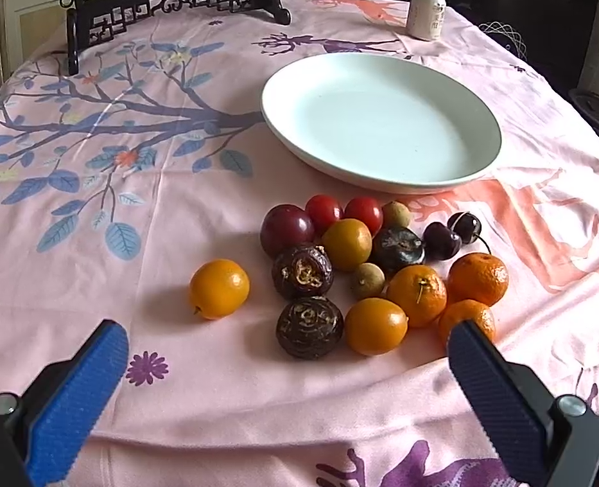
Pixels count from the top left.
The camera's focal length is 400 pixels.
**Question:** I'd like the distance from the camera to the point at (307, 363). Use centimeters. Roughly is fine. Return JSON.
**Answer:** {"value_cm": 24}

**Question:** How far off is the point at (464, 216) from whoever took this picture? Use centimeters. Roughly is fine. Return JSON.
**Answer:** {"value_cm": 29}

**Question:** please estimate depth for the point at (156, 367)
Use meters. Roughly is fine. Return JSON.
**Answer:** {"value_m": 0.22}

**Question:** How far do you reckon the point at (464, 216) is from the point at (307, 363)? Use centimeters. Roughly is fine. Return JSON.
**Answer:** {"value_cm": 17}

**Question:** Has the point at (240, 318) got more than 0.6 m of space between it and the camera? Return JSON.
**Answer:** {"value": false}

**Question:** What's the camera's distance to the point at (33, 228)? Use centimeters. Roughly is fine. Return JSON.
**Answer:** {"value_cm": 29}

